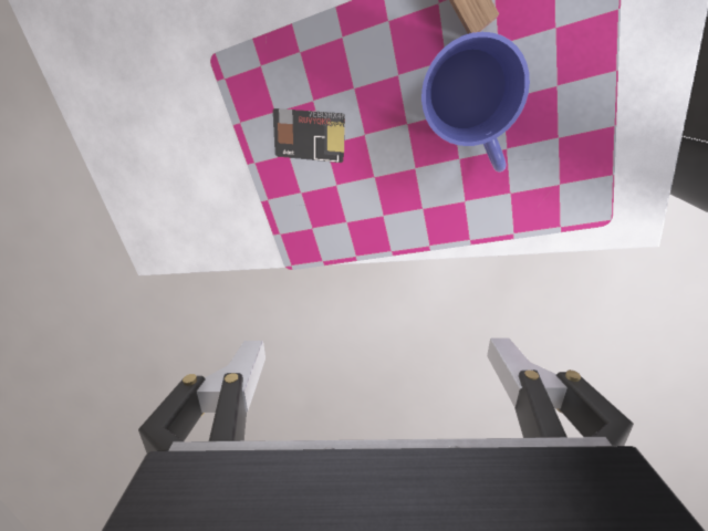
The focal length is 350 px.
(1) Find the depth of the mug at (476, 92).
Solution: About 1.2 ft
(2) Find the depth of the point at (558, 332).
Solution: About 4.4 ft
(3) Find the depth of the card at (309, 135).
Solution: About 1.3 ft
(4) Find the depth of the point at (571, 22).
Solution: About 1.0 ft
